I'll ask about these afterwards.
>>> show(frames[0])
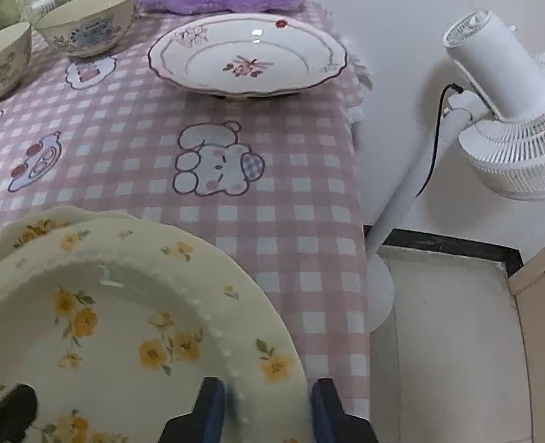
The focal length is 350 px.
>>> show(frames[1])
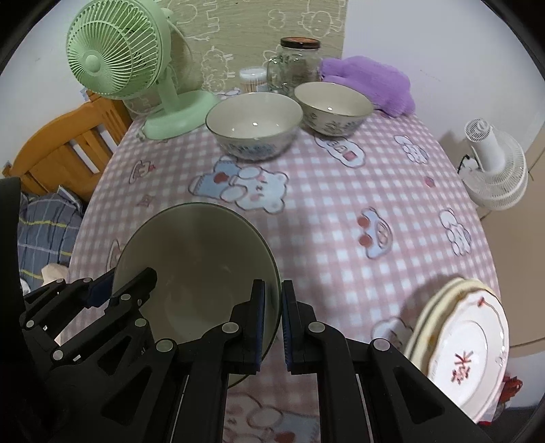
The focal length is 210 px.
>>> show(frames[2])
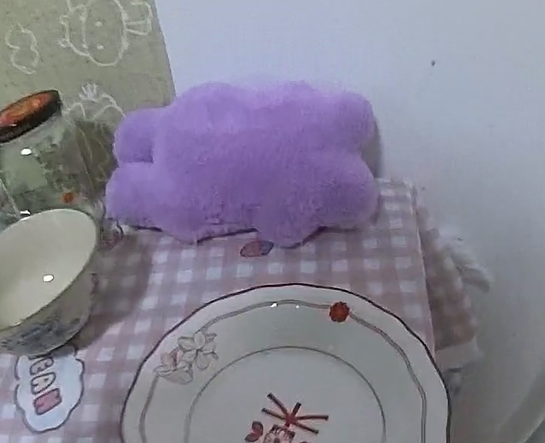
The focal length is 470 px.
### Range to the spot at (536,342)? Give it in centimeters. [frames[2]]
57.8 cm

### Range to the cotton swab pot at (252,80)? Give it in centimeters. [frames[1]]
31.1 cm

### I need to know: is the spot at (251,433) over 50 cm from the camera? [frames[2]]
nope

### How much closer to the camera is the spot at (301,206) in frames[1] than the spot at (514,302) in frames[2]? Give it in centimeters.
28.4 cm

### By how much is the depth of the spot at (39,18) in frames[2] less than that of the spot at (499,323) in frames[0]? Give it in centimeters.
56.8 cm

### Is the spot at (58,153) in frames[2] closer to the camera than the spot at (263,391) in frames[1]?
nope

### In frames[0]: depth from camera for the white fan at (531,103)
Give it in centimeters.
36.4 cm

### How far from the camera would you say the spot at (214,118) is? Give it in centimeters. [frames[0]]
27.6 cm

